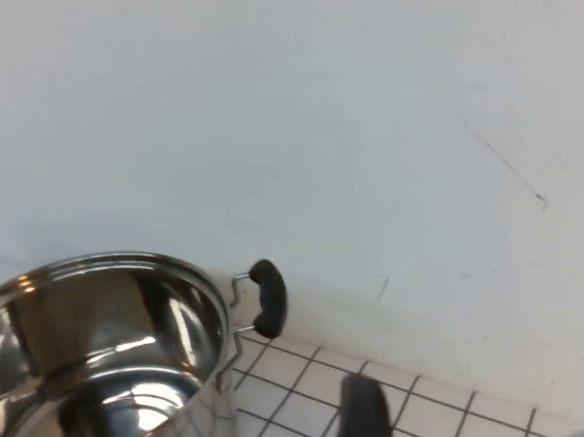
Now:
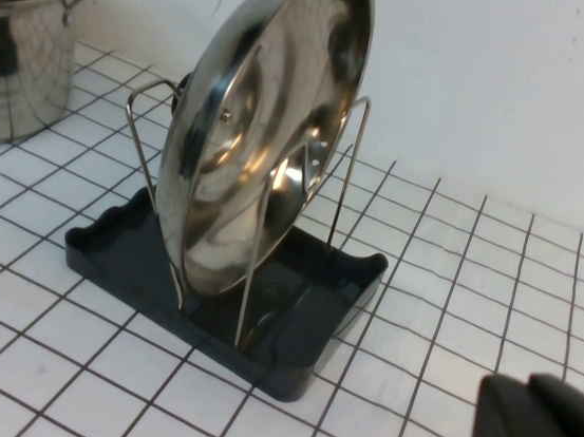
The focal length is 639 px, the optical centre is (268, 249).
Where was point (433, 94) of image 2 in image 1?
out of view
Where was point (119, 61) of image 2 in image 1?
[283, 353]
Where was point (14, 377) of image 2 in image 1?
out of view
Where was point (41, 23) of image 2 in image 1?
[194, 414]
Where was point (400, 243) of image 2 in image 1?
out of view
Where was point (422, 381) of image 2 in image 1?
out of view
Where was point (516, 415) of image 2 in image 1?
on the gripper
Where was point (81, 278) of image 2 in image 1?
out of view
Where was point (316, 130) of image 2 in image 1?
out of view
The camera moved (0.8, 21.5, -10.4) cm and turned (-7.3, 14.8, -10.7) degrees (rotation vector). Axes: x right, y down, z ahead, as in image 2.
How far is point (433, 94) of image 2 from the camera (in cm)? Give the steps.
Match in image 1: out of view, so can't triangulate
Estimated depth ≈ 62.3 cm
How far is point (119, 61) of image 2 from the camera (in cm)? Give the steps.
Match in image 1: (283, 353)
Lens distortion: small
With the camera's turn undone = (283, 353) rotated by (7.3, -14.8, 10.7) degrees = (104, 258)
Parallax in y = 258 − 61 = 197 px
Pixels from centre = 258 − 249 = 9 px
Depth = (focal length × move down − pixels from centre × move ahead) / parallax = (639 × 21.5 − 9 × (-10.4)) / 197 = (13738.5 − (-93.6)) / 197 = 13832.1 / 197 = 70.2 cm
